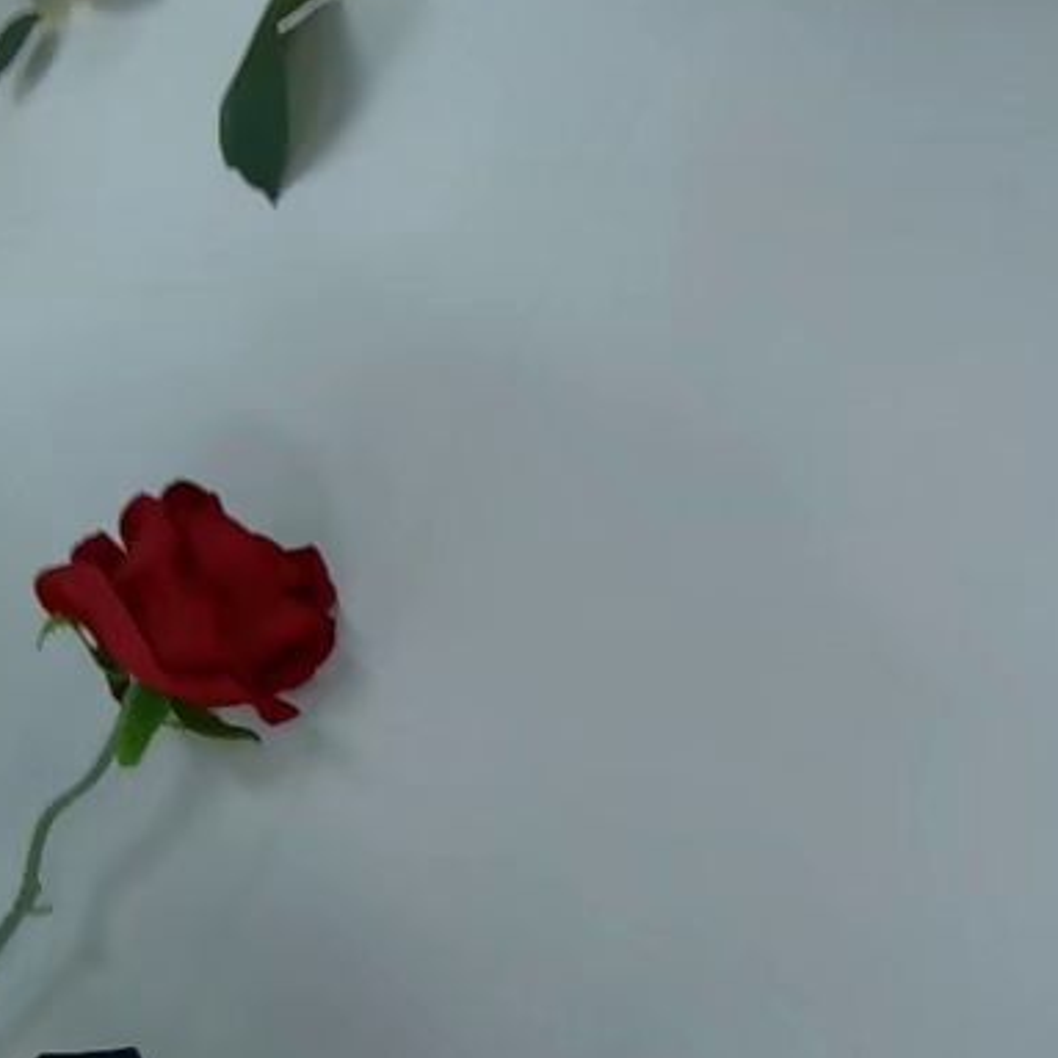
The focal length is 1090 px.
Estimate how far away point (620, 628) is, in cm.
32.7
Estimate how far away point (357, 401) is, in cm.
40.2
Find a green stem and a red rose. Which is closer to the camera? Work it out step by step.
Green stem: at (31, 888), depth ~ 38.7 cm
Red rose: at (191, 600), depth ~ 32.6 cm
Comparison: 32.6 < 38.7
Closer: red rose
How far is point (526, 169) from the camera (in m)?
0.402
